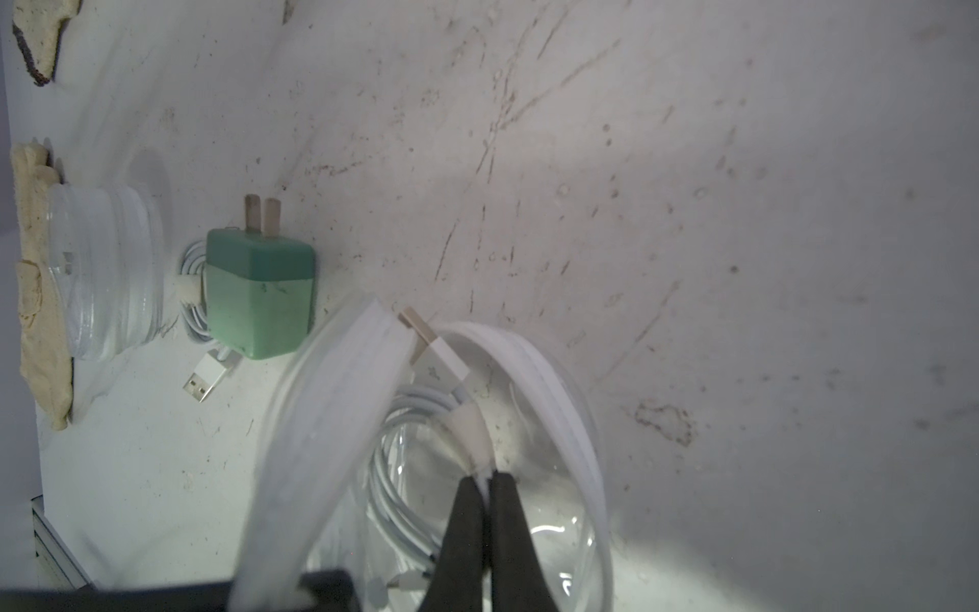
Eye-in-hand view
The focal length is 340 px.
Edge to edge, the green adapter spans 48 mm.
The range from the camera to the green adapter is 135 mm.
